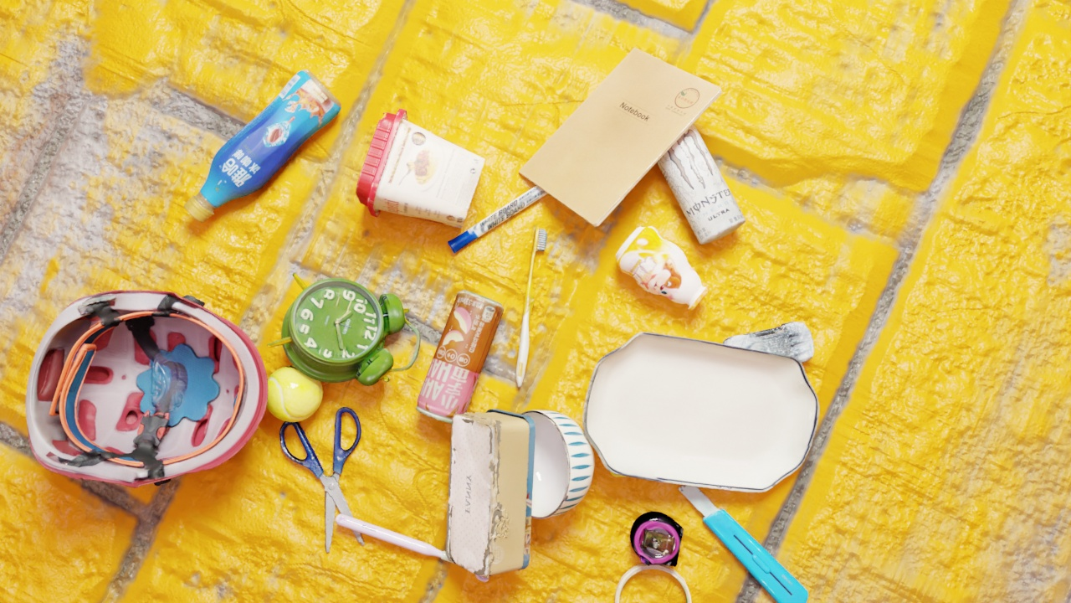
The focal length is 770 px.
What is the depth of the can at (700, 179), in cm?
88.6
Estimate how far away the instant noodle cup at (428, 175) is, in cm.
88.3
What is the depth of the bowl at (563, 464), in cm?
84.9
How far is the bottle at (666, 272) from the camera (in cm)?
87.5
